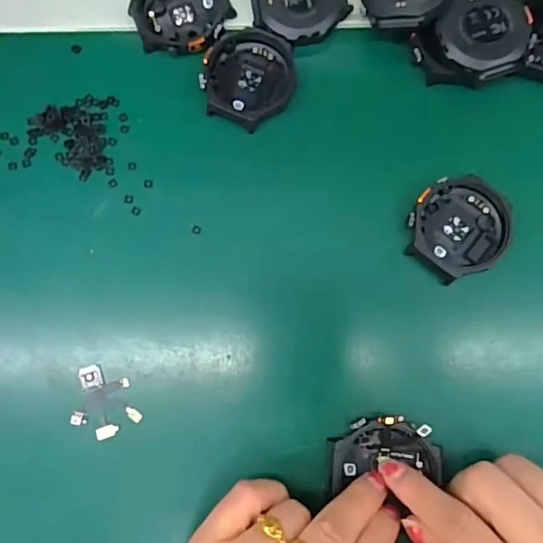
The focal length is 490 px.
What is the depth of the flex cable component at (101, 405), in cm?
24.2
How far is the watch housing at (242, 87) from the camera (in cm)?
26.7
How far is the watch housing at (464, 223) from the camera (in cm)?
25.2
